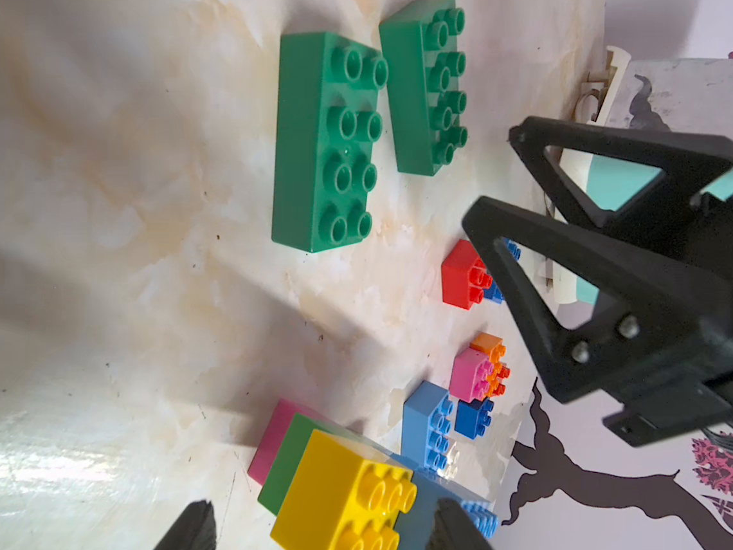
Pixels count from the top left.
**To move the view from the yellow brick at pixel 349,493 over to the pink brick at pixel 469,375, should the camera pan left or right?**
right

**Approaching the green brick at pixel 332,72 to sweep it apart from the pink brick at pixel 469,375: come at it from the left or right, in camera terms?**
right

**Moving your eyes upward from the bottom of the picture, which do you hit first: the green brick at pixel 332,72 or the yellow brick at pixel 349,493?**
the yellow brick

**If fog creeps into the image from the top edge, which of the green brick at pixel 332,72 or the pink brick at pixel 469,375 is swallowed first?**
the green brick

